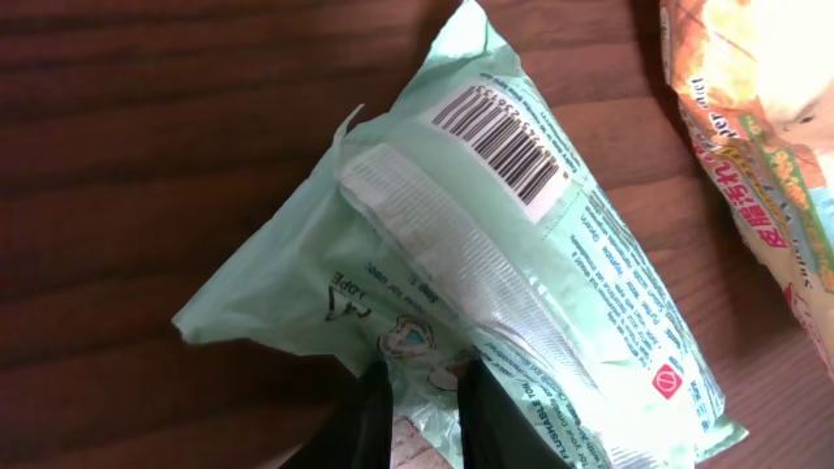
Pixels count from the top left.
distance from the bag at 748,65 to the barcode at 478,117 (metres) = 0.07
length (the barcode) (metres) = 0.02
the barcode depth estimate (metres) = 0.08
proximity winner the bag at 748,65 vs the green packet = green packet
